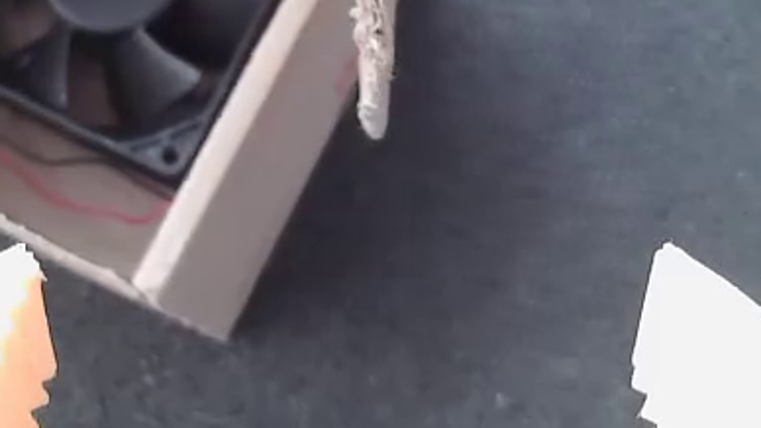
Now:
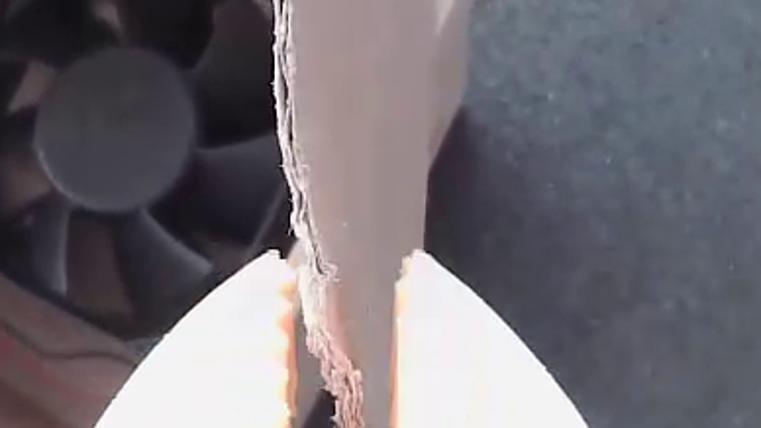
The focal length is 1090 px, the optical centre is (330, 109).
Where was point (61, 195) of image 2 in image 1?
[64, 21]
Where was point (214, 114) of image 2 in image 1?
out of view
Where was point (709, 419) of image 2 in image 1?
[661, 226]
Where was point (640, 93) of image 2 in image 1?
out of view
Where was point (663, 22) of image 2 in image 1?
out of view
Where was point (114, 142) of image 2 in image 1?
out of view
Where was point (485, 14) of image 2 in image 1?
out of view
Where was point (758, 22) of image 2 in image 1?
out of view
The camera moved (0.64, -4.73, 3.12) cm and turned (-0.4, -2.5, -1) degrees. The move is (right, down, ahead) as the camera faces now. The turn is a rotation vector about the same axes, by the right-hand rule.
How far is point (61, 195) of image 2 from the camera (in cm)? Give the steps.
Match in image 1: (64, 21)
Lens distortion: too large to triangulate
Depth by eye: about 25.7 cm
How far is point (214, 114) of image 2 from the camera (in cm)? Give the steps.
Match in image 1: out of view, so can't triangulate
Depth by eye: about 25.9 cm
